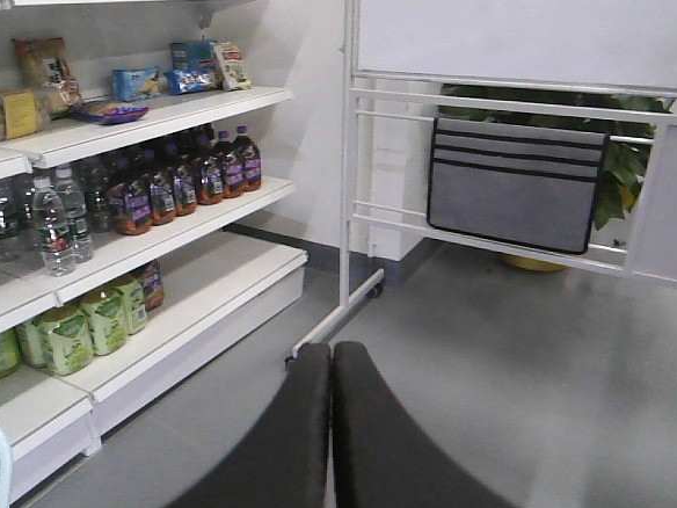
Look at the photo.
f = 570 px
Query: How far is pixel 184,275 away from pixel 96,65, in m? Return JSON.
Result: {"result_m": 0.66}
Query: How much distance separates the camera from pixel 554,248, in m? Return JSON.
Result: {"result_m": 1.40}
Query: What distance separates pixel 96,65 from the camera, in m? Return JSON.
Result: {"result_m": 1.57}
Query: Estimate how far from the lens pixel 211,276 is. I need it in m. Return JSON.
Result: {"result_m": 1.82}
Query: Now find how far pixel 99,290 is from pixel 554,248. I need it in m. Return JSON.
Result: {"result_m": 1.11}
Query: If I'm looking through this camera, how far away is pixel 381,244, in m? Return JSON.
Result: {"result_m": 2.06}
